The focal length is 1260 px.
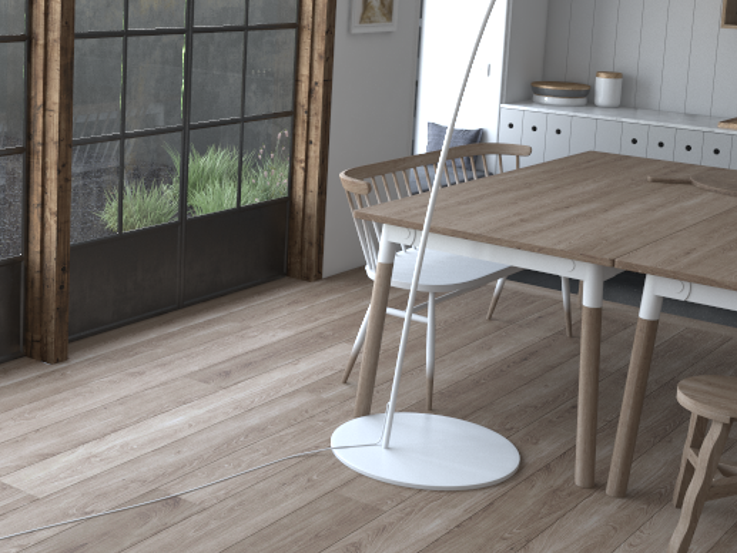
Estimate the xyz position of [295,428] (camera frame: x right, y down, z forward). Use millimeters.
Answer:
(-255, 523, 4454)

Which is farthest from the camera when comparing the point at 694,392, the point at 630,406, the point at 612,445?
the point at 612,445

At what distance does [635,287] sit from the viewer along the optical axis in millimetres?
7238

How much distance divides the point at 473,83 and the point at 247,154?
7.69 ft

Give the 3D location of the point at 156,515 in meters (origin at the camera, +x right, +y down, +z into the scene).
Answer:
(-0.62, 0.69, 3.72)

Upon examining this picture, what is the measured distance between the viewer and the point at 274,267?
6.31 m

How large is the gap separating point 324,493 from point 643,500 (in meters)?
0.99

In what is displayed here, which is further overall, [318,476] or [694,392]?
[318,476]

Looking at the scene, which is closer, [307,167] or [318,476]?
[318,476]

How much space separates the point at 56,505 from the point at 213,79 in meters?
2.47

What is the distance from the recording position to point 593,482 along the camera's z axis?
418 centimetres

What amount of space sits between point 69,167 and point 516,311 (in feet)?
7.68

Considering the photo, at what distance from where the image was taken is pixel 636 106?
26.0 feet

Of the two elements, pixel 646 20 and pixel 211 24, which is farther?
pixel 646 20

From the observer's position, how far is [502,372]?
17.1 ft

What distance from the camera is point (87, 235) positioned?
16.8 feet

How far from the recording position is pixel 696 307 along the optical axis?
691cm

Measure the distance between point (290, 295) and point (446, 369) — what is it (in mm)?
1157

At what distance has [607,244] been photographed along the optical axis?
413 centimetres

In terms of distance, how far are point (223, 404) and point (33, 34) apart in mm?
1562

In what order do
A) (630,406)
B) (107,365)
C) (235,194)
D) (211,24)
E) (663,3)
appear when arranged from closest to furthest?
(630,406), (107,365), (211,24), (235,194), (663,3)

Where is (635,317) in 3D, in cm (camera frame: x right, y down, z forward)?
(123, 18, 613)

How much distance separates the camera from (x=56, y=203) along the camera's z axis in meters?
4.74
